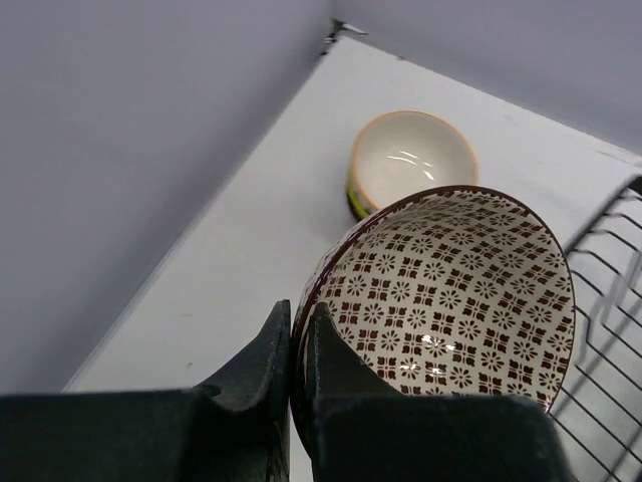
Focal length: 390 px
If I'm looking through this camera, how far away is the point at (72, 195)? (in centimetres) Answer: That's 31.2 cm.
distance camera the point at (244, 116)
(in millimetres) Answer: 476 mm or so.
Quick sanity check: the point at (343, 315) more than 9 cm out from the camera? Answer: yes
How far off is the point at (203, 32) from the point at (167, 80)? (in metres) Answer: Somewhere around 0.059 m.
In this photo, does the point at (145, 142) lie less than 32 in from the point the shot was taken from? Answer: yes
